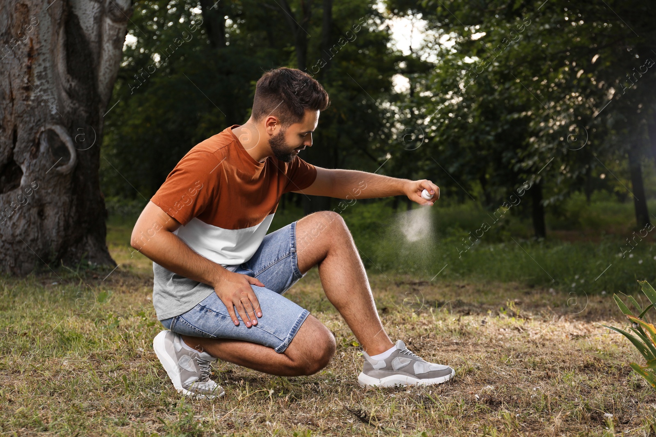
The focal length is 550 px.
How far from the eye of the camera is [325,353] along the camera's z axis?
7.66 feet

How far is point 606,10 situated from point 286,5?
16.3 ft

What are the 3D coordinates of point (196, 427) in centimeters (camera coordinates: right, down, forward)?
(-48, 76, 202)

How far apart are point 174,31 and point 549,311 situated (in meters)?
11.3

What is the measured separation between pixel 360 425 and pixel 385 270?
5.35 meters

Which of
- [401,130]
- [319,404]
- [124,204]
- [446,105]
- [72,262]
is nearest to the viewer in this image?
[319,404]

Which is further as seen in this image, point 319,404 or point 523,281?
point 523,281

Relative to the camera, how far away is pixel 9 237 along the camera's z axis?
5336 millimetres

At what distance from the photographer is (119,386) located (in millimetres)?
2553

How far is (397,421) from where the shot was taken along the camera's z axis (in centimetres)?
218

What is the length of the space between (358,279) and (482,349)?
1.21 meters

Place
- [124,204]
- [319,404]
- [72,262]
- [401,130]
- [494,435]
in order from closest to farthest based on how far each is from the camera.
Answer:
[494,435] → [319,404] → [72,262] → [401,130] → [124,204]

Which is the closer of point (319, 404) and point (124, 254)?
point (319, 404)

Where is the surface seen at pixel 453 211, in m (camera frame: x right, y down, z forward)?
(3.25, -0.18, 14.34)

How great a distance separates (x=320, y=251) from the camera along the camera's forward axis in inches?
101

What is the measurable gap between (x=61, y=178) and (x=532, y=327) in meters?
4.51

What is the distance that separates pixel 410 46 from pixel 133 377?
640 inches

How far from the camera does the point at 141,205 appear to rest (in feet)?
60.6

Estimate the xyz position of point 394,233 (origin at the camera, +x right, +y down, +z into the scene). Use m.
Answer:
(0.42, 0.10, 3.49)

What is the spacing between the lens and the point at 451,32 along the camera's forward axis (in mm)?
8617

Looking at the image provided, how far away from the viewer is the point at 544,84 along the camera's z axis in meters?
7.86

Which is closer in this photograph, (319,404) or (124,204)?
(319,404)

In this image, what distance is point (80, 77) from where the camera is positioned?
5695 millimetres
